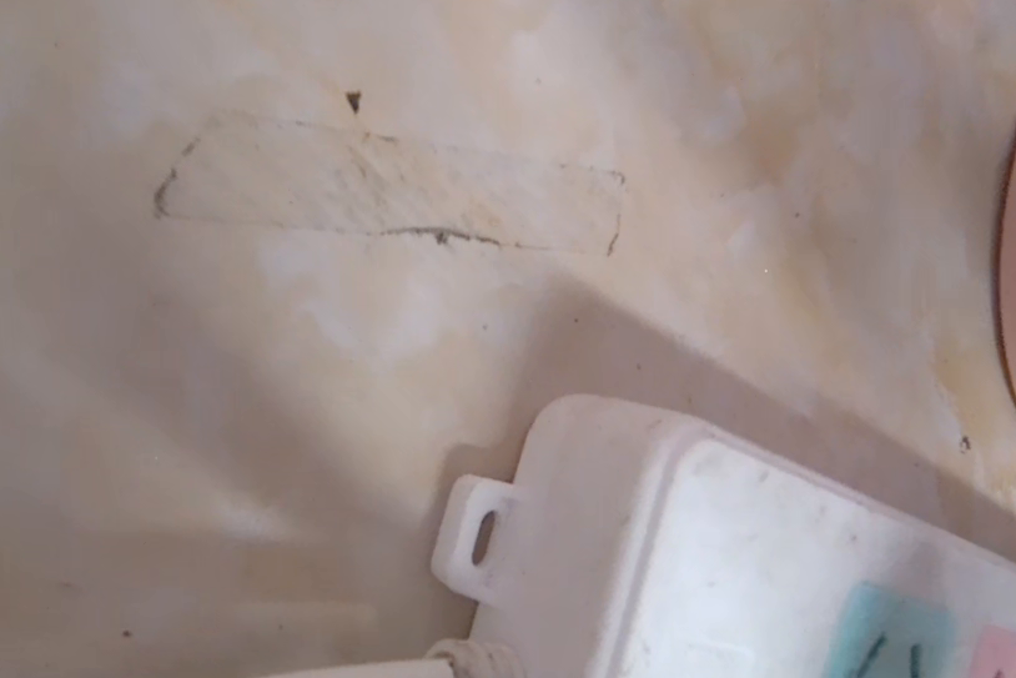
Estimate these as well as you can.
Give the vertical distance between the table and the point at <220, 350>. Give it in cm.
Its height is 0.0 cm.
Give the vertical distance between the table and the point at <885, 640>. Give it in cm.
Its height is 3.0 cm.
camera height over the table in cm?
The camera is at 10.0 cm.
